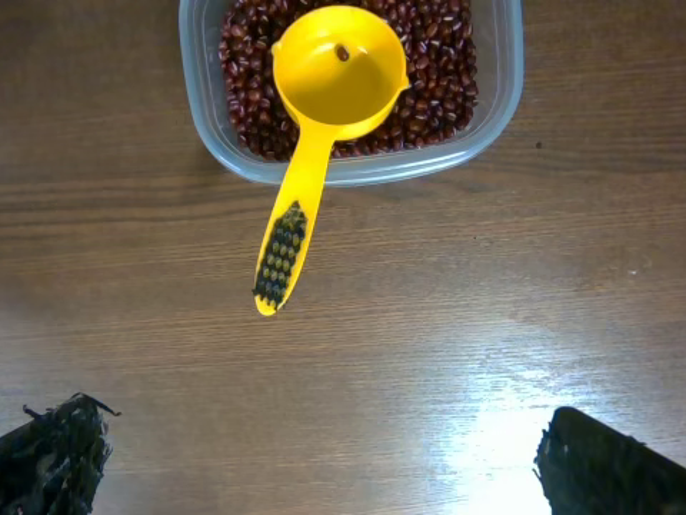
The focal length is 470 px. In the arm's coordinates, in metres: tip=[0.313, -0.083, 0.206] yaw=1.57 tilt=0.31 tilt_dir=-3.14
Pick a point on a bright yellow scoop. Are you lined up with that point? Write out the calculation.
Bright yellow scoop: pixel (339, 52)
Spot straight below the gripper: (330, 270)
Error right in the picture ≈ 0.005 m
Error up in the picture ≈ 0.125 m
Picture right, in the arm's axes = (cos(yaw), sin(yaw)) = (cos(1.57), sin(1.57)) = (0.001, 1.000)
Picture up, in the arm's axes = (-sin(yaw), cos(yaw)) = (-1.000, 0.001)
Move = error right × picture right + error up × picture up = 0.005 × (0.001, 1.000) + 0.125 × (-1.000, 0.001) = (-0.125, 0.005) m
Goal = tip + move = (0.313, -0.083) + (-0.125, 0.005) = (0.188, -0.078) m
Length of the move = √((-0.125)² + 0.005²) = 0.125 m
Lined up (within 0.02 m)? 0.125 ≥ 0.02, so no
